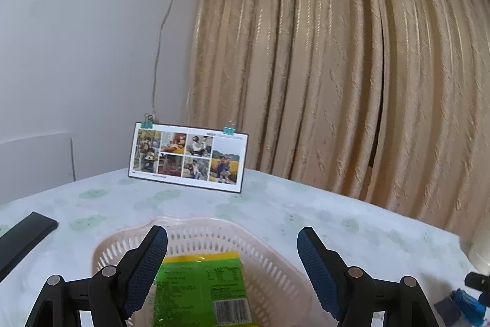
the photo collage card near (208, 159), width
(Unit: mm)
140 mm
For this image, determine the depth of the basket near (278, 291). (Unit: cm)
16.8 cm
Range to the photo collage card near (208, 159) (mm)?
502 mm
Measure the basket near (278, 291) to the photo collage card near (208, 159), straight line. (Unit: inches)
14.8 in
